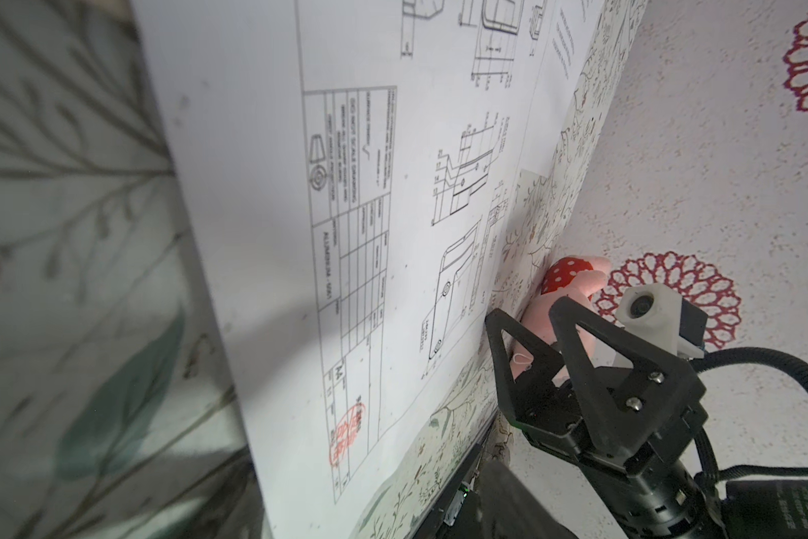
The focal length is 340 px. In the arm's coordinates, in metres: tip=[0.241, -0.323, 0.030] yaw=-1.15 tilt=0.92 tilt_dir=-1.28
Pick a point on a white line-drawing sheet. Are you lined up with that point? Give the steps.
White line-drawing sheet: at (350, 157)
Where the gripper would land, going straight down: (301, 425)
Offset right in the picture ≈ 0.025 m
Offset up in the picture ≈ 0.073 m
Picture right, in the arm's axes = (cos(yaw), sin(yaw)) = (cos(-1.15), sin(-1.15)) = (0.408, -0.913)
Picture up, in the arm's axes = (-sin(yaw), cos(yaw)) = (0.913, 0.408)
Move = offset right × picture right + offset up × picture up = 0.025 × (0.408, -0.913) + 0.073 × (0.913, 0.408) = (0.077, 0.007) m
New position = tip + move = (0.241, -0.323) + (0.077, 0.007) = (0.318, -0.316) m
Length of the move = √(0.077² + 0.007²) = 0.077 m
Lined up (within 0.02 m)? 0.077 ≥ 0.02, so no
